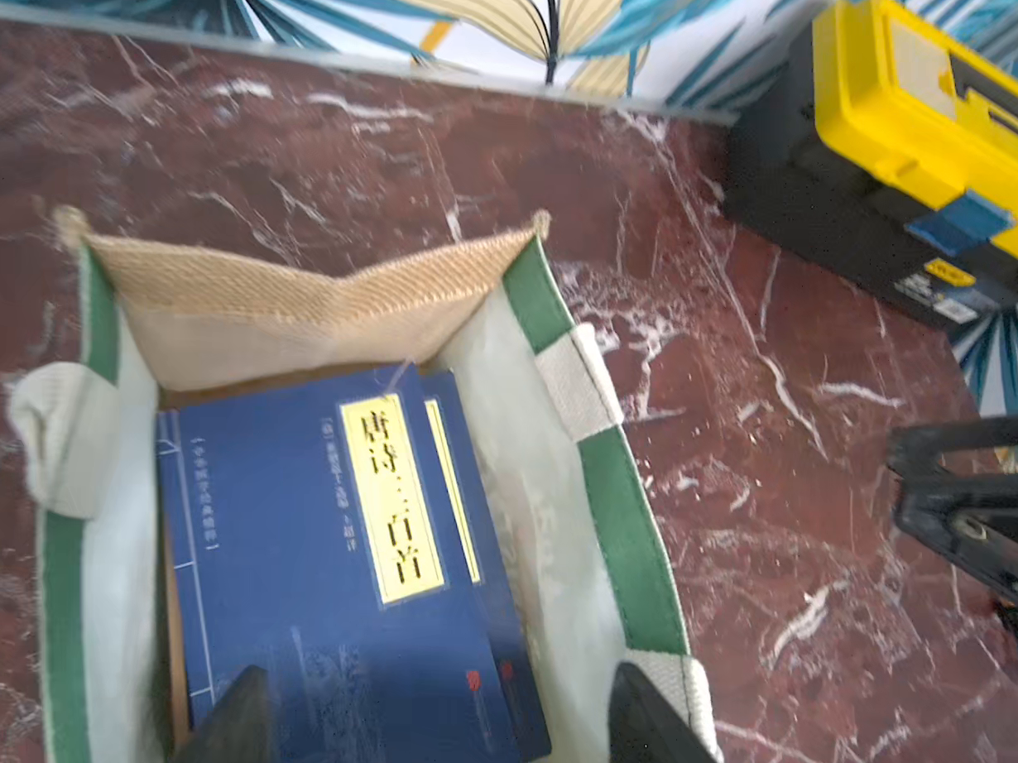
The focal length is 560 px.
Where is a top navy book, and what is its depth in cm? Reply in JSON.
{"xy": [315, 633], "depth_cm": 25.8}
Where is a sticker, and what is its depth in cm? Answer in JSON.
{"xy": [943, 273], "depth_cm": 60.7}
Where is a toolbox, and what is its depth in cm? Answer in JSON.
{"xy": [968, 135], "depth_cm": 49.7}
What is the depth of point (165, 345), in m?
0.226
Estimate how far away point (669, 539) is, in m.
0.477
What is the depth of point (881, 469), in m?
0.584
